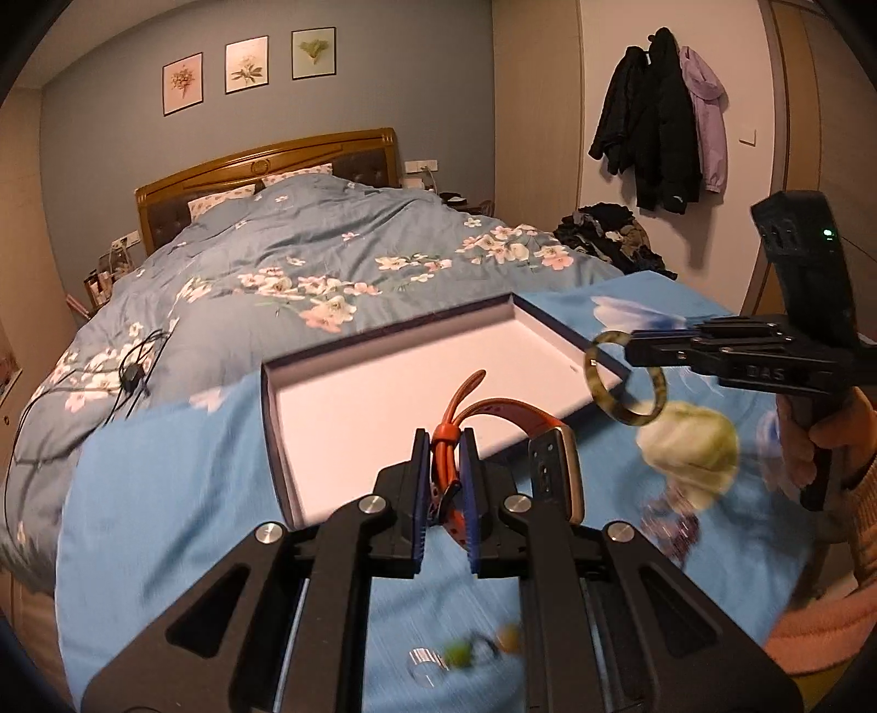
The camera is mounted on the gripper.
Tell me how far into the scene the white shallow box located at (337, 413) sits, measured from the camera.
28.3 centimeters
